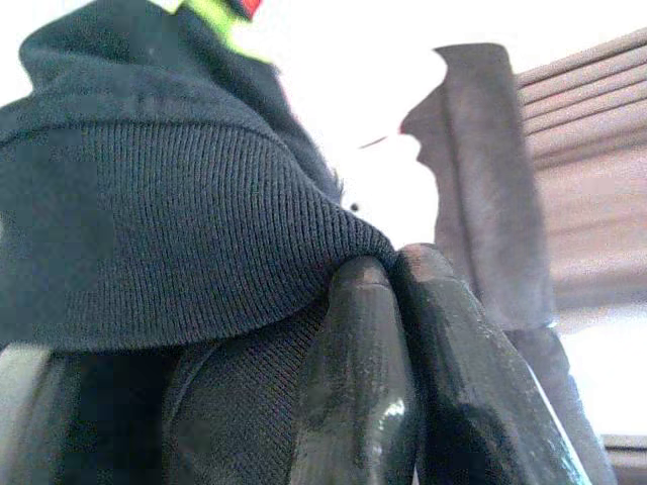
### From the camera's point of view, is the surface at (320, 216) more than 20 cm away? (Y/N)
N.

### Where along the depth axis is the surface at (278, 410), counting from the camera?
8.3 cm.

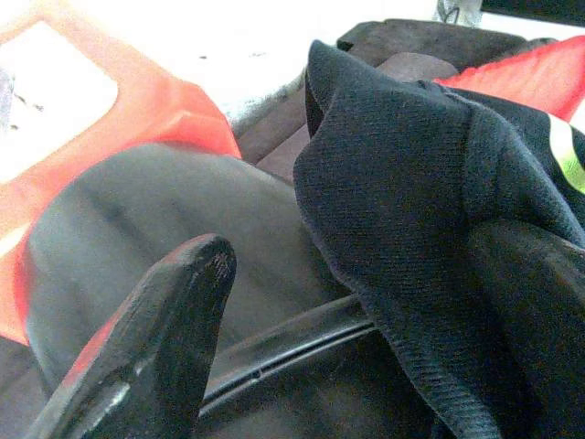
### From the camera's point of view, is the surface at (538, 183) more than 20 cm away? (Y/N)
N.

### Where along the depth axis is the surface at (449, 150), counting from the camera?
10.1 cm.

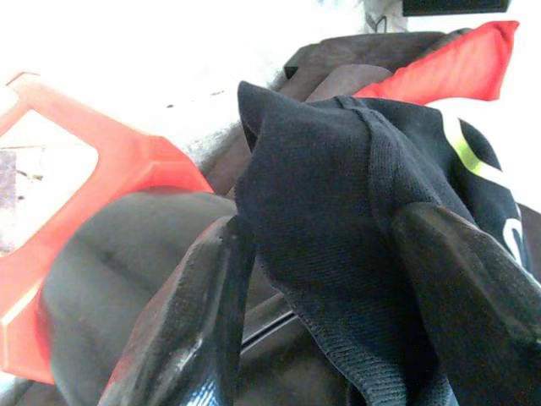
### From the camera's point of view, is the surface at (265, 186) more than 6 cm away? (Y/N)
Y.

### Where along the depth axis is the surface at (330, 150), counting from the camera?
11.1 cm.

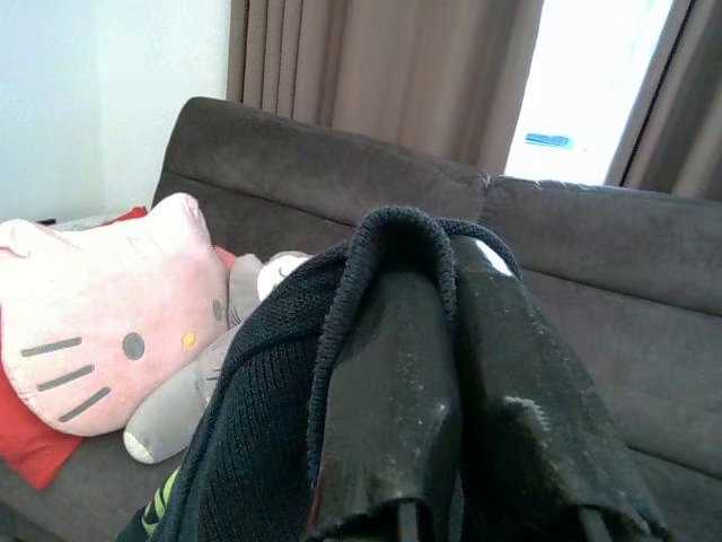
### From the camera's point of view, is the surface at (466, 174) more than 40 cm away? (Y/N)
Y.

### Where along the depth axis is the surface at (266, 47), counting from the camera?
130.4 cm.

